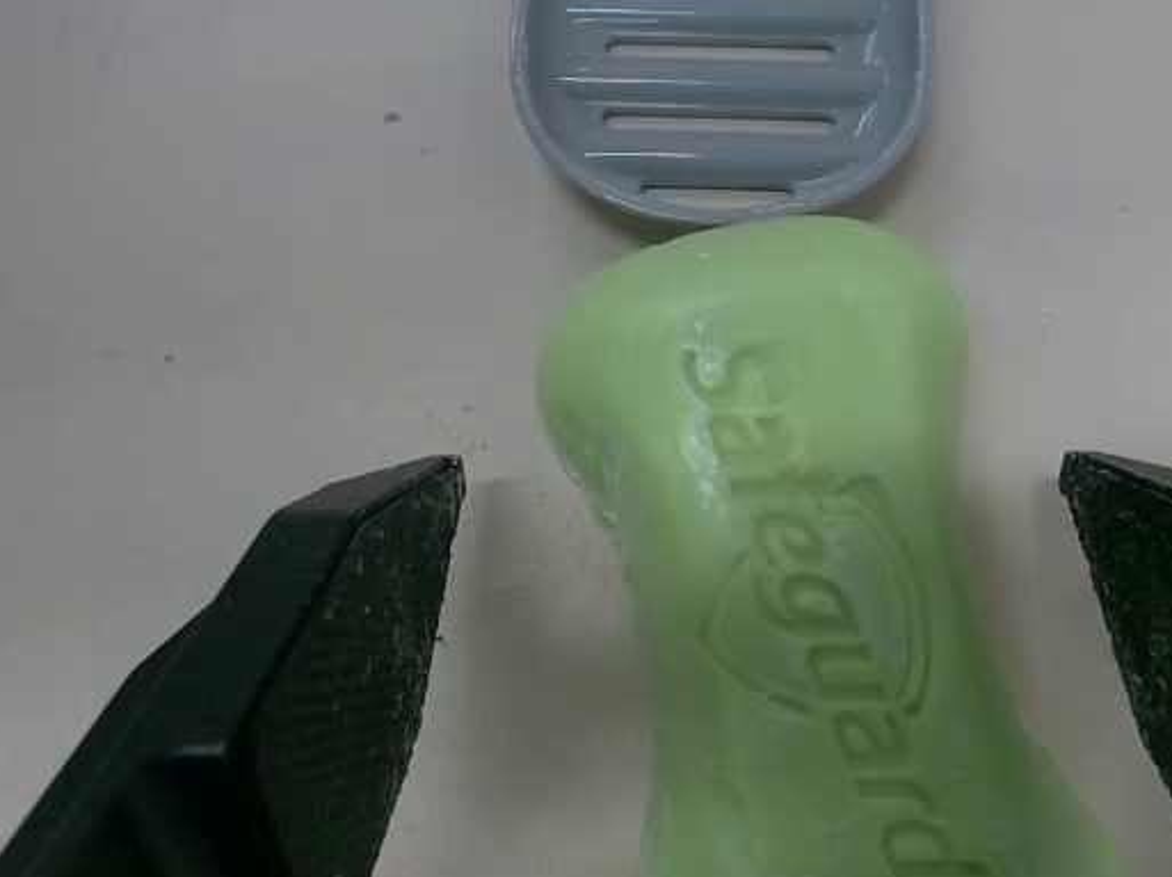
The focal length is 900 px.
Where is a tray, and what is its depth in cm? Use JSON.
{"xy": [725, 28], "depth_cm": 11.7}
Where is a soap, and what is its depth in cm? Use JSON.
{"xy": [825, 626], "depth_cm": 7.8}
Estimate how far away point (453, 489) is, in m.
0.098
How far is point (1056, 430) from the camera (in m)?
0.105
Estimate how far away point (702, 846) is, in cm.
7.7
